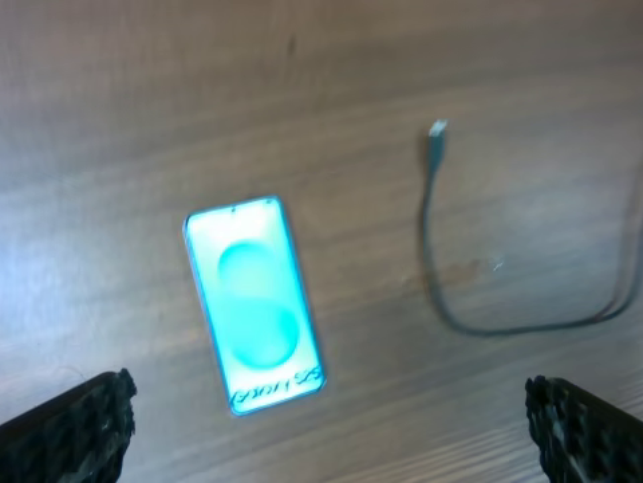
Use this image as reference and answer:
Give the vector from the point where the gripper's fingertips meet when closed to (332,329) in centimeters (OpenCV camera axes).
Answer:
(0.6, 3.2, 23.3)

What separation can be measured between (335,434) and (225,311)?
123 mm

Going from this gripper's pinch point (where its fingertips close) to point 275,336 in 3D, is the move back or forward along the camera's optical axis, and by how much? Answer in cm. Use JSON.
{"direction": "forward", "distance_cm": 21.9}

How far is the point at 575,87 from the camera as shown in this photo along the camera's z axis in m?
0.375

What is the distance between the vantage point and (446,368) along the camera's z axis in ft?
1.117

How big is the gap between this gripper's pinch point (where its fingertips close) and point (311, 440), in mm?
253

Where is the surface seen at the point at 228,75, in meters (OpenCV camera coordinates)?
(-0.069, -0.124, 0.327)

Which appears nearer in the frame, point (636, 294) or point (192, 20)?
point (192, 20)

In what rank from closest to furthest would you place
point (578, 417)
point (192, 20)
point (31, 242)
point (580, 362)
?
1. point (578, 417)
2. point (31, 242)
3. point (192, 20)
4. point (580, 362)

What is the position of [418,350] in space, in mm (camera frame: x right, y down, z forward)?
(76, 86, 338)

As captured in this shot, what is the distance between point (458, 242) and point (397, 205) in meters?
0.059

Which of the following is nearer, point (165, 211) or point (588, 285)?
point (165, 211)

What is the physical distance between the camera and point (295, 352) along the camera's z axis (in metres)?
0.316

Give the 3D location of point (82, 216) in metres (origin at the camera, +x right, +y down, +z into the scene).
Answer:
(-0.165, -0.017, 0.306)

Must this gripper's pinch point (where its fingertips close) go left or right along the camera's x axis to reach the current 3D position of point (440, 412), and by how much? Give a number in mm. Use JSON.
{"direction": "right", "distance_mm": 91}

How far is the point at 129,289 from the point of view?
0.308 metres

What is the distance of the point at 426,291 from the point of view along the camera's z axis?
0.341 metres

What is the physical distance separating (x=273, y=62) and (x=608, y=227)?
0.318 m

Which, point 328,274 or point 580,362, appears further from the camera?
point 580,362

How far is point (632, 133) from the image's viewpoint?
382 mm

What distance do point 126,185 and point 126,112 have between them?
5.3 cm

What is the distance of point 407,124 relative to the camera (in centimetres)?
34.8

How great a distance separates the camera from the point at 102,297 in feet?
0.999

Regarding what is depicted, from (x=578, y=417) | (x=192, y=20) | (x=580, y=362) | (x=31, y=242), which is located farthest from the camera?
(x=580, y=362)

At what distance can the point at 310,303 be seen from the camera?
326 mm

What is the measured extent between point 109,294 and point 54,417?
254mm

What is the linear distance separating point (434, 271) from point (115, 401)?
284 millimetres
